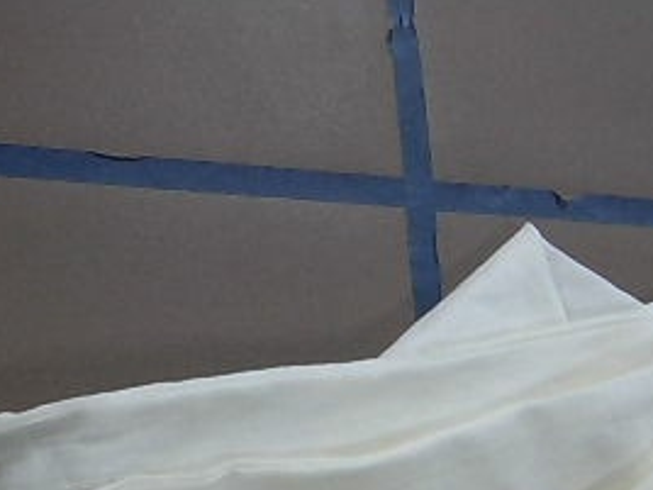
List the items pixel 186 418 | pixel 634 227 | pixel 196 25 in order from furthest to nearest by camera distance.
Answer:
pixel 634 227 > pixel 196 25 > pixel 186 418

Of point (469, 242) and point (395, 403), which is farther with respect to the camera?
point (469, 242)

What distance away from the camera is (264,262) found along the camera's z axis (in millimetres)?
333

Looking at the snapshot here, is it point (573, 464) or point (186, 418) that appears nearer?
point (186, 418)

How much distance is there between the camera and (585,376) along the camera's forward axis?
1.153 feet

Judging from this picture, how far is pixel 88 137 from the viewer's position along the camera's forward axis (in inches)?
12.82

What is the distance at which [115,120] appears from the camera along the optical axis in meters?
0.331

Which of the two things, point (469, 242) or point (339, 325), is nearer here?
point (339, 325)

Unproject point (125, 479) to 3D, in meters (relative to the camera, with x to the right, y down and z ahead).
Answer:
(-0.052, 0.061, 0.289)

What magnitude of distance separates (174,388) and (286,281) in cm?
5.5

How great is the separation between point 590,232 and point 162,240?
142 millimetres

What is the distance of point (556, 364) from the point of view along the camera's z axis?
0.348 m

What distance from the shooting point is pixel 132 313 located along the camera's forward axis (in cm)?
31.4

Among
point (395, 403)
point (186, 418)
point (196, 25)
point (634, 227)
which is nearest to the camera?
point (186, 418)

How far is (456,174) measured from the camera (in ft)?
1.207

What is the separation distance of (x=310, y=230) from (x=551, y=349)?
0.262 ft

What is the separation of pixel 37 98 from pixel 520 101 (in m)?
0.159

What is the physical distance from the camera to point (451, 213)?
1.189 ft

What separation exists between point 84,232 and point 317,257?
71 millimetres

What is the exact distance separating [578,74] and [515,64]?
24 mm

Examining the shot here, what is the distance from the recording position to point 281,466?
302 millimetres

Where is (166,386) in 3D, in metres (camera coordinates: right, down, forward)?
(-0.042, 0.037, 0.295)

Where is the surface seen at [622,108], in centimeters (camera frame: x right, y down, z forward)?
(9.9, -4.6, 40.0)
